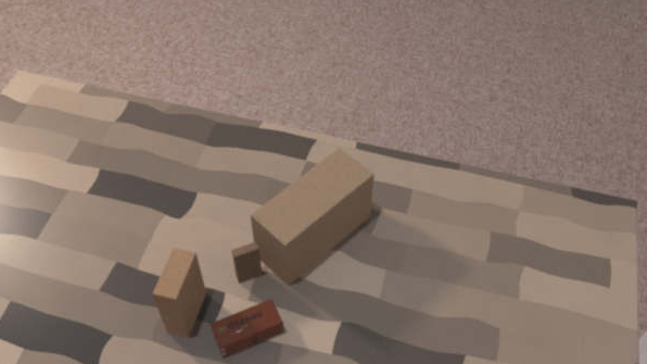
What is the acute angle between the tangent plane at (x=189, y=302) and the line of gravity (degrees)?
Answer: 0 degrees
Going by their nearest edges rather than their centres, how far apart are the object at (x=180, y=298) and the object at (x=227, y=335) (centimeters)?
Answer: 2.3cm
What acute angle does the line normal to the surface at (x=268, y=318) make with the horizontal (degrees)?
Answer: 90 degrees
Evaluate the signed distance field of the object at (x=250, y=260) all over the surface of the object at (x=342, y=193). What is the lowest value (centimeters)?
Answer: 0.8cm
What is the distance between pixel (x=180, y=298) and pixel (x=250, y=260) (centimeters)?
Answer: 9.4cm
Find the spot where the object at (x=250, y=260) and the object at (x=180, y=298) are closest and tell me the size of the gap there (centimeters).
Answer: 3.7cm
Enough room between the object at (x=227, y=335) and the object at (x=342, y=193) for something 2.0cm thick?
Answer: yes
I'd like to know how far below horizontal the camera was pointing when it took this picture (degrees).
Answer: 52 degrees
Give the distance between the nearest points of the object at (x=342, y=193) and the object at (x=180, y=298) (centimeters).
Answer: 7.0cm
